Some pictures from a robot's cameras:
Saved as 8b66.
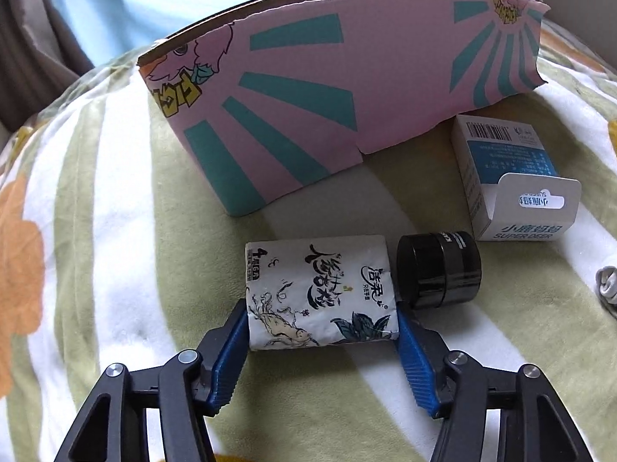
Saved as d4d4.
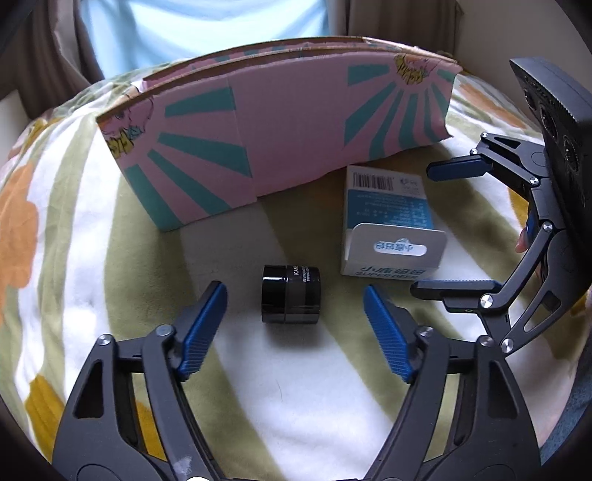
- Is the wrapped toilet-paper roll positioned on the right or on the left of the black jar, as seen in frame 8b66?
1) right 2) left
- 2
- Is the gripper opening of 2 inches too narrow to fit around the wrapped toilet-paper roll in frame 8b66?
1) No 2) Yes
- 2
